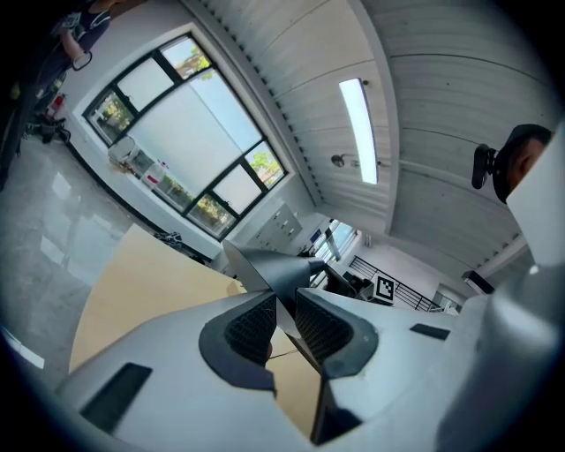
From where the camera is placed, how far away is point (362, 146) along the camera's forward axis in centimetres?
114.2

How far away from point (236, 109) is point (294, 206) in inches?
91.34

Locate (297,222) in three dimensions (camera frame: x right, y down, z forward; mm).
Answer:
(287, -75, 2697)

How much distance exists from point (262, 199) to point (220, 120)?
66.63 inches

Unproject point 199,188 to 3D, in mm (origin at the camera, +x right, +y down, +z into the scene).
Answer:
(-1444, -649, 2055)

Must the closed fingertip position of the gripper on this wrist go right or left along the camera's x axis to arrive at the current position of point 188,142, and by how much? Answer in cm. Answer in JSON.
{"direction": "left", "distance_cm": 150.9}

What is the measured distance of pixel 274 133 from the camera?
2.14 m

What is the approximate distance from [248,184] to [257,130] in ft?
3.56

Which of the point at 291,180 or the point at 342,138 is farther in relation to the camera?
the point at 291,180

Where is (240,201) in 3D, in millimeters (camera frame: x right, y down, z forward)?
(-860, -487, 2605)

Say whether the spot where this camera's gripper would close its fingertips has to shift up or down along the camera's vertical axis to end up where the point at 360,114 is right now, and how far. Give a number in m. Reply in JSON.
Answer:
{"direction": "up", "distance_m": 1.050}

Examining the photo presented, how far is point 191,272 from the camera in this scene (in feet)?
1.93

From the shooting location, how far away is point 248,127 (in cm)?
209.0

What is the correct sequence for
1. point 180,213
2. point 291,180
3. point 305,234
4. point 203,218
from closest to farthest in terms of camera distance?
point 180,213 → point 203,218 → point 291,180 → point 305,234

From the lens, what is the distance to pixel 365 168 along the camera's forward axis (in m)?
1.32

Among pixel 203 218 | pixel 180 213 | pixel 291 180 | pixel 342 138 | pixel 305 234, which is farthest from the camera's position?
pixel 305 234

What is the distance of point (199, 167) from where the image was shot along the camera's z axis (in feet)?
6.28

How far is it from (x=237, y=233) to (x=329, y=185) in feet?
7.08

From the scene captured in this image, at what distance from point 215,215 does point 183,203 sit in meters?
0.65

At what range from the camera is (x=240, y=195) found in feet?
8.38

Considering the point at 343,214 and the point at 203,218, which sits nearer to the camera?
the point at 203,218

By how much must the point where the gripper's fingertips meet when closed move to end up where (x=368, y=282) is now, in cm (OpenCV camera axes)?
(19.6, 8.4, 16.2)

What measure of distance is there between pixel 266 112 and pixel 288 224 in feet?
6.84

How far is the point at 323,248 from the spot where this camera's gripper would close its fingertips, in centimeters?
498.4

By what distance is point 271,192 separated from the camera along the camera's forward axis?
274.7 cm

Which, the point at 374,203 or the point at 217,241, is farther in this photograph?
the point at 217,241

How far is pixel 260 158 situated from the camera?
8.168 ft
